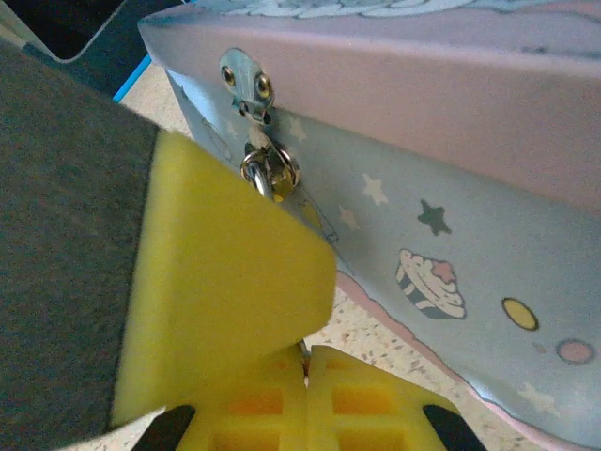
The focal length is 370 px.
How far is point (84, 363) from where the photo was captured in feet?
0.124

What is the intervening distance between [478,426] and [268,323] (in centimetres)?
10.9

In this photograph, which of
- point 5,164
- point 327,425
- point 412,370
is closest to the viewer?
point 5,164

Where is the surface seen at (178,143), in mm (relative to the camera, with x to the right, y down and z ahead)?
(-14, -10, 43)

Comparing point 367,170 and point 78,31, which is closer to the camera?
point 367,170

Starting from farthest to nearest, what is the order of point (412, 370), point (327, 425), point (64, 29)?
point (412, 370)
point (64, 29)
point (327, 425)

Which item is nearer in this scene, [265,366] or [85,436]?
[85,436]

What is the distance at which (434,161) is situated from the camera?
60 mm

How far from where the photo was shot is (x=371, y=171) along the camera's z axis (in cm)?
7.5

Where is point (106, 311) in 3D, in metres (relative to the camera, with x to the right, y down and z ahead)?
(-0.021, 0.009, 0.039)

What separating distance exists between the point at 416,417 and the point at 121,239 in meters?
0.053

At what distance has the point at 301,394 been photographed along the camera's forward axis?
68 millimetres

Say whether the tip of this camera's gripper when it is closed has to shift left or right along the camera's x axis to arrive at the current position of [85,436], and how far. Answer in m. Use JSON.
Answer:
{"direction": "left", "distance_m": 0.024}

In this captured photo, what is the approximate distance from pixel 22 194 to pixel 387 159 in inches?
2.19

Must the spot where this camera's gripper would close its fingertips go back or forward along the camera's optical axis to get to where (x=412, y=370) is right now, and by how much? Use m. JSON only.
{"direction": "forward", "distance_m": 0.050}

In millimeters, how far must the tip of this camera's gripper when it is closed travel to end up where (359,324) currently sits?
76

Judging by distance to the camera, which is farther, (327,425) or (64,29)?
(64,29)

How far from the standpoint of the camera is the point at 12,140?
1.40 inches

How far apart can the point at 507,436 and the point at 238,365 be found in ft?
0.372

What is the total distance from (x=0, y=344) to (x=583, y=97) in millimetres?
64

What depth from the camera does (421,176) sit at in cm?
6.5

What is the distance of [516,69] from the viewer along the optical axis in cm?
4.0

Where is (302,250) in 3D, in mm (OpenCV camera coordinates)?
(0, 3, 61)

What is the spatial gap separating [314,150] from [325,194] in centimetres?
1.2

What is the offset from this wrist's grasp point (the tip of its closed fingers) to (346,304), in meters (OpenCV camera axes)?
(0.019, 0.001, 0.079)

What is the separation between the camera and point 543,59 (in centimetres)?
3.8

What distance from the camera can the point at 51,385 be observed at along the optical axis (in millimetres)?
37
